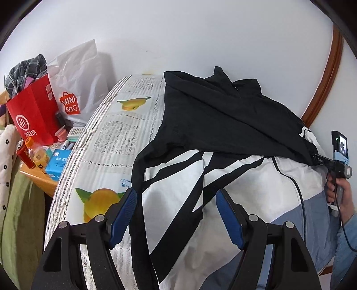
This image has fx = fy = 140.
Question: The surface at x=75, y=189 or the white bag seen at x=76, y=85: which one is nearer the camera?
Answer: the surface at x=75, y=189

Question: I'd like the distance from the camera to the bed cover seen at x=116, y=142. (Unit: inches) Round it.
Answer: 9 in

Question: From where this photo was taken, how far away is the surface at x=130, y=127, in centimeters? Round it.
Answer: 25 cm

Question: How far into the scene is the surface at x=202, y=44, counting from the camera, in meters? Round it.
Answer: 0.35 m

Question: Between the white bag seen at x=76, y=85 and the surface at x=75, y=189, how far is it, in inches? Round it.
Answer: 14 in

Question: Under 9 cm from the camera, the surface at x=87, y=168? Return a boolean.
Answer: false

